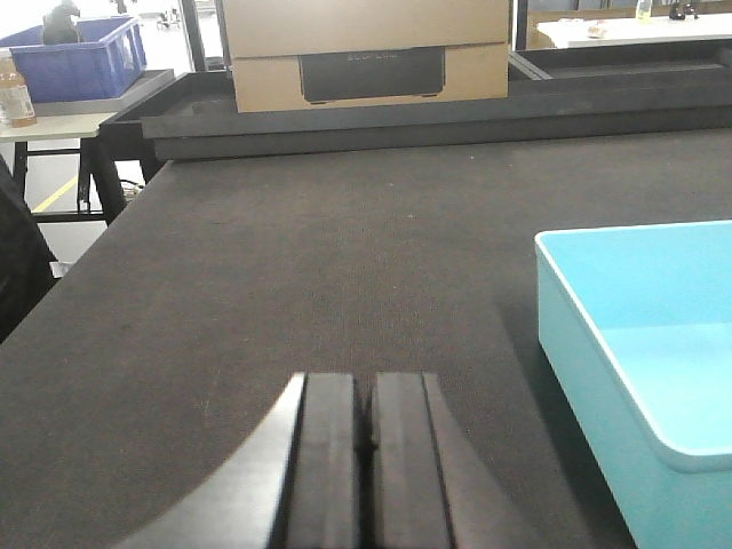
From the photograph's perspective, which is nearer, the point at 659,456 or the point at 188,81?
the point at 659,456

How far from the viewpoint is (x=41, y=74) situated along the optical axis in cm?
142.9

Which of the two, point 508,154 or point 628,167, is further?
point 508,154

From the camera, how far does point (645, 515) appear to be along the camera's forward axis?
306 millimetres

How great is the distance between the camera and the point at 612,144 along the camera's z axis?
936mm

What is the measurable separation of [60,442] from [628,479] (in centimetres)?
39.5

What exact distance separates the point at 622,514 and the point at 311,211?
53.1 cm

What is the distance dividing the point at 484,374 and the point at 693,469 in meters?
0.20

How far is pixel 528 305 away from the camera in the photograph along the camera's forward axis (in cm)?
54.5

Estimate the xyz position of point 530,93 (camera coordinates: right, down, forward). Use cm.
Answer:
(30.6, -26.9, 97.2)

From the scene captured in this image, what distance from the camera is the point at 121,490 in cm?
38.8

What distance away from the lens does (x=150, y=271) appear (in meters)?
0.66

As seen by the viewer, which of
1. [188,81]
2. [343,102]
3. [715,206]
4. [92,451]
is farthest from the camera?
[188,81]

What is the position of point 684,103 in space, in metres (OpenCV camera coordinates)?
(0.553, -0.243, 0.942)

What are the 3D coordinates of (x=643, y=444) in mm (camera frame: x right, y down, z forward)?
(153, 102, 297)

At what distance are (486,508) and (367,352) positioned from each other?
0.43 metres

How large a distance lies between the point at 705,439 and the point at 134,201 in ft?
2.52

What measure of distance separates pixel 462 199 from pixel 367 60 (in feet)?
1.10

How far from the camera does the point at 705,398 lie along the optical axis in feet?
1.40

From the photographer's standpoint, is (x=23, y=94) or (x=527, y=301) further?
(x=23, y=94)

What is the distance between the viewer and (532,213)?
0.73m

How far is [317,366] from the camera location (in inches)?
19.19

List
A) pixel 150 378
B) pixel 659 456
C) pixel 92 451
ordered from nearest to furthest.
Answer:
1. pixel 659 456
2. pixel 92 451
3. pixel 150 378
